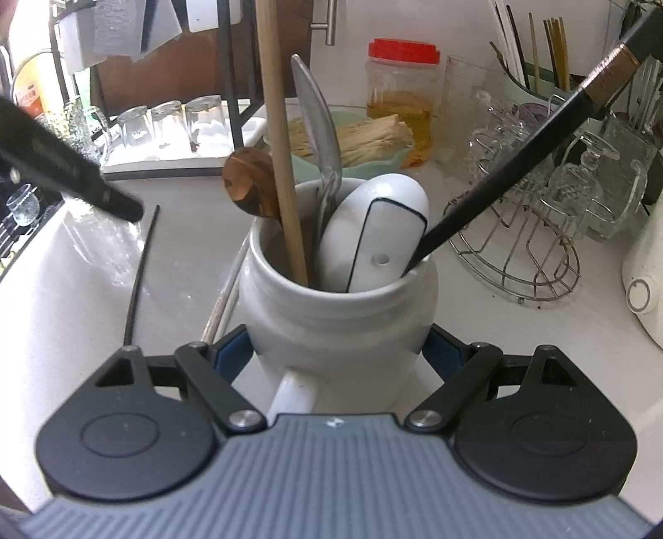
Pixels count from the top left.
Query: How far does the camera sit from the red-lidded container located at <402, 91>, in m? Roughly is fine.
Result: 0.33 m
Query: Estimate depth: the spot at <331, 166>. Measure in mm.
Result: 105 mm
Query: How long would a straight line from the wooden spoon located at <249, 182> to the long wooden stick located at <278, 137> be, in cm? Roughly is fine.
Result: 2 cm
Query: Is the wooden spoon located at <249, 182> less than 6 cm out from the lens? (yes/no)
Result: No
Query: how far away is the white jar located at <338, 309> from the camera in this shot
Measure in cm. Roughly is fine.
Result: 8 cm
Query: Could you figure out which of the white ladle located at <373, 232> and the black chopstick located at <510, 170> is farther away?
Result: The white ladle
